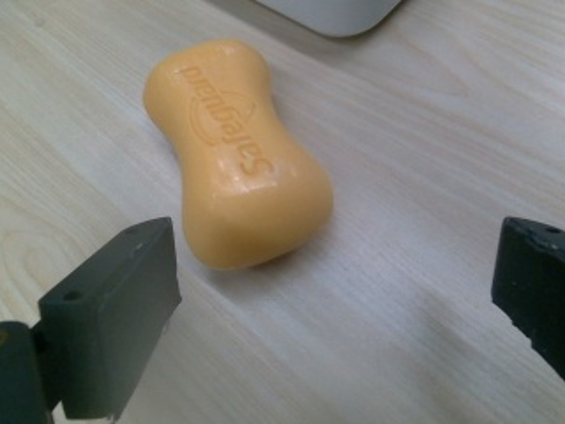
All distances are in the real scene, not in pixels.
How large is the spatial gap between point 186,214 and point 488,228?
4.17 inches

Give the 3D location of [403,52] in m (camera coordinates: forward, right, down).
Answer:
(0.174, 0.056, -0.074)

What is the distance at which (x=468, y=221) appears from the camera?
13.7 cm

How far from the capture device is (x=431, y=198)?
0.14m

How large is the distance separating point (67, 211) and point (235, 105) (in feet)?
0.28

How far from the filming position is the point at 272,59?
181 millimetres

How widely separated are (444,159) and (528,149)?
33 mm

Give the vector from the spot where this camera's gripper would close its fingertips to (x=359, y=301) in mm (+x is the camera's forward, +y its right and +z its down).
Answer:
(19, 13, 24)

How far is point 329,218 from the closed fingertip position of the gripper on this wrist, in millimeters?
33

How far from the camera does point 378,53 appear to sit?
175 mm

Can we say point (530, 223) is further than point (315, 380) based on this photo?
No

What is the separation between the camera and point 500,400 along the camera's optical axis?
11.3 centimetres

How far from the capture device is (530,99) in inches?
6.09

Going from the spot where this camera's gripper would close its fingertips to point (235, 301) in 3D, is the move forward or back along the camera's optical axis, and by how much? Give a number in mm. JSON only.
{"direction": "forward", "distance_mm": 24}

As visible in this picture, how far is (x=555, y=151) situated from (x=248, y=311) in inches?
5.20

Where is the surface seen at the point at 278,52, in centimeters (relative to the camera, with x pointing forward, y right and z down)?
(18.3, -0.2, -7.6)

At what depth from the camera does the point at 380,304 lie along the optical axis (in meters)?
0.13

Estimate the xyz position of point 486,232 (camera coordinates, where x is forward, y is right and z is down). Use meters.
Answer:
(0.134, 0.073, 0.007)

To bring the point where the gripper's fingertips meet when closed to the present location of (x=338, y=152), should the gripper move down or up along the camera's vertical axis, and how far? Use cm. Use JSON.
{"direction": "up", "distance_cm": 3.0}

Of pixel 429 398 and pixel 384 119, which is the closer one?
pixel 429 398

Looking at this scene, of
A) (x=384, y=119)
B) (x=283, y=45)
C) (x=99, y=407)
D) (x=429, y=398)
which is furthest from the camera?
(x=283, y=45)

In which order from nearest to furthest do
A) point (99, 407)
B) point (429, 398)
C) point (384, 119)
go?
point (99, 407)
point (429, 398)
point (384, 119)

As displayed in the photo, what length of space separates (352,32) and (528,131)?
85 millimetres

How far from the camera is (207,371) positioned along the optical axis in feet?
0.42

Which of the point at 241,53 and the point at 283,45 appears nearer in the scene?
the point at 241,53

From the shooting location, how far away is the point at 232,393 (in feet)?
0.41

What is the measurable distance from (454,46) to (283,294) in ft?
0.45
